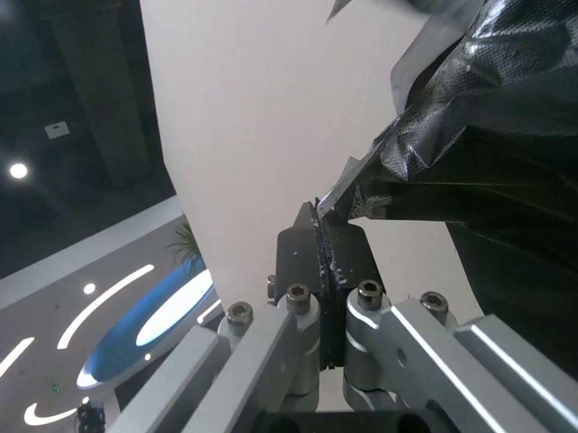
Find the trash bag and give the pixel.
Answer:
[481,150]

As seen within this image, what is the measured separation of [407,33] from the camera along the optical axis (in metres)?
0.33

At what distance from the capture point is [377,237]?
0.49 m
